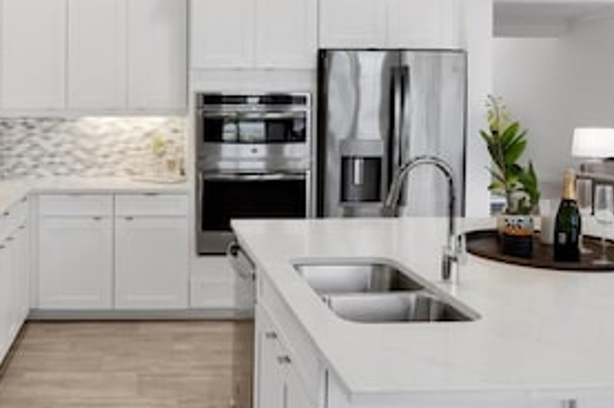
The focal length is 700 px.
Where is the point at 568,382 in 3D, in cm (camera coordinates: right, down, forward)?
(48, 33, 153)

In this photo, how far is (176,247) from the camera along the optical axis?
458 cm

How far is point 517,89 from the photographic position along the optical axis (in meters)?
11.8

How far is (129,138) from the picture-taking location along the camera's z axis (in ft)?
16.1

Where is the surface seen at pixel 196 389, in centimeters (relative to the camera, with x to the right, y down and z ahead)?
(-58, 93, 363)

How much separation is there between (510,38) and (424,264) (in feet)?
32.4

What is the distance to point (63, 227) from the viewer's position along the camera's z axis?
4378 millimetres

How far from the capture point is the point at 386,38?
4704 mm

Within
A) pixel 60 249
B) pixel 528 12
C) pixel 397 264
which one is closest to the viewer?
pixel 397 264

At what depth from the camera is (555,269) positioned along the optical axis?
2.48 metres

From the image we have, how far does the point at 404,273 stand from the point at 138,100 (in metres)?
2.75

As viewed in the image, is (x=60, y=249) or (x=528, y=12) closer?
(x=60, y=249)

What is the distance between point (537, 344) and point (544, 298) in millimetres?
428

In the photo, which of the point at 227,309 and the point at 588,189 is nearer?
the point at 588,189

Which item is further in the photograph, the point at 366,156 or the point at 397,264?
the point at 366,156

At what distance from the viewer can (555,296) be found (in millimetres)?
2168

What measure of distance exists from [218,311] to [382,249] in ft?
7.55

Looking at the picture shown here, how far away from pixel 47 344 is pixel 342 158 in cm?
216

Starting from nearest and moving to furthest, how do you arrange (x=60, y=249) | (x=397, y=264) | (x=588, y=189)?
(x=397, y=264) < (x=588, y=189) < (x=60, y=249)

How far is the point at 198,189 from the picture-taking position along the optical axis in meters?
4.51

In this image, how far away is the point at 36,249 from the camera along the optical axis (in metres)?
4.36

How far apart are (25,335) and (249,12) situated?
2.50m

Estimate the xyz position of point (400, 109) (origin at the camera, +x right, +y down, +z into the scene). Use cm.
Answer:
(55, -60, 458)
